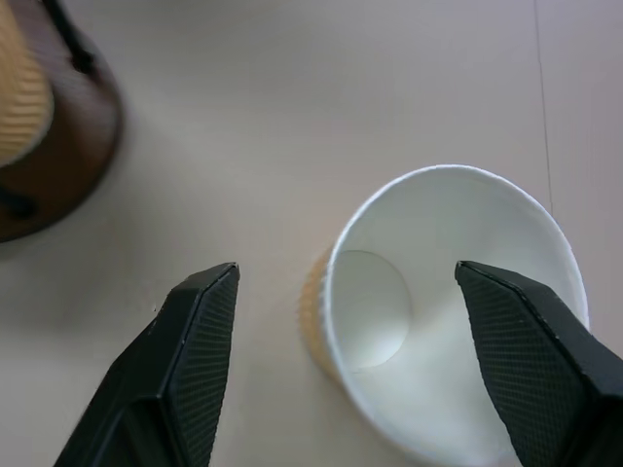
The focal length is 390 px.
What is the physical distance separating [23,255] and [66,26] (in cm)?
8.8

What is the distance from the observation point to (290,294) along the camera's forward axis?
17.3cm

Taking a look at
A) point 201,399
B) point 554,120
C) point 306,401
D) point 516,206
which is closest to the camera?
point 201,399

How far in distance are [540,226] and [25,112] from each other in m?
0.19

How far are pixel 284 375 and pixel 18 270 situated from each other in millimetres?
112

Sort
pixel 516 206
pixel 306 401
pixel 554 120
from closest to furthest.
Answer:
pixel 516 206 → pixel 306 401 → pixel 554 120

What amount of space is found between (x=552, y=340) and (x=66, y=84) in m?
0.19

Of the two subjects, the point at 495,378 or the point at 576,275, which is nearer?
the point at 495,378

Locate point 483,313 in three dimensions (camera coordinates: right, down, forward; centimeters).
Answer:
(4.1, 1.9, 8.8)

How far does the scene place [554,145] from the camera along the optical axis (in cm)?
23.9

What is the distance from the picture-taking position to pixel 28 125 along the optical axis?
0.470 ft

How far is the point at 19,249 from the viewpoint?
14.8 cm

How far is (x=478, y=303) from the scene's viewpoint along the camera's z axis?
0.09m

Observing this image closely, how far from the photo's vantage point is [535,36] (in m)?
0.25

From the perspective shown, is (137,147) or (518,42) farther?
(518,42)

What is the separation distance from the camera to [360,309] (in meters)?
0.18

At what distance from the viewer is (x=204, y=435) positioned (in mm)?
70

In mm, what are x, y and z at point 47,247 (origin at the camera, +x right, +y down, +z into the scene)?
(-102, 6, 150)

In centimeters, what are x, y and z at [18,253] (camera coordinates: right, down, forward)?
(-11.2, 0.8, 14.7)

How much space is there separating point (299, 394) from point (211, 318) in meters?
0.10

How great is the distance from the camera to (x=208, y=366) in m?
0.07

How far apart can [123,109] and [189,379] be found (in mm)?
146

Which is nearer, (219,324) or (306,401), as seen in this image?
(219,324)
